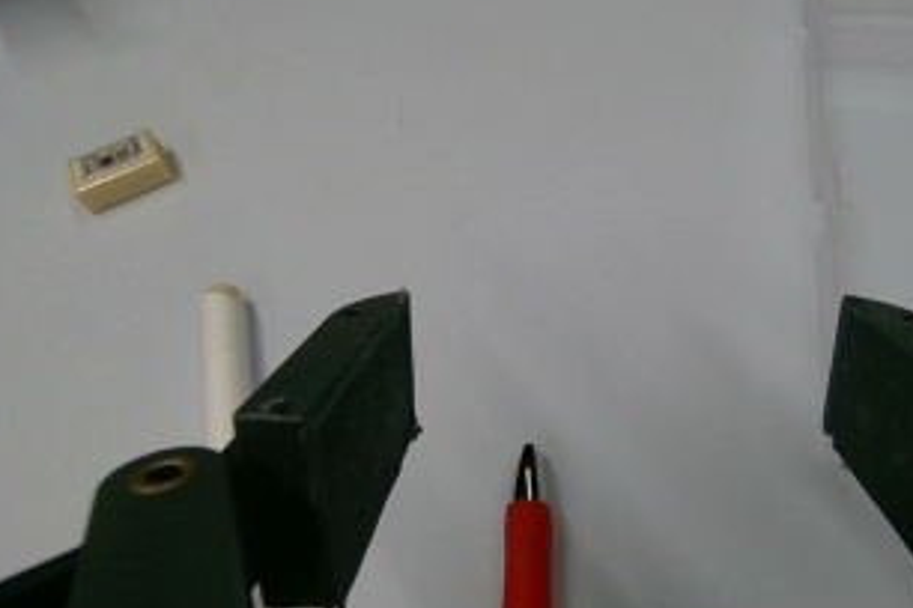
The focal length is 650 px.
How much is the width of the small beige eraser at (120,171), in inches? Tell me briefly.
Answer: 0.9 inches, roughly.
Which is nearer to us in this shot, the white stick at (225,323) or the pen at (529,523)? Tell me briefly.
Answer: The pen, by the look of it.
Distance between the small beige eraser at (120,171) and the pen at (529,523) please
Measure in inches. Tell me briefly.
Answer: Roughly 8.2 inches.
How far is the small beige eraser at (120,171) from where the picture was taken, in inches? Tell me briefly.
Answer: Estimated at 9.7 inches.
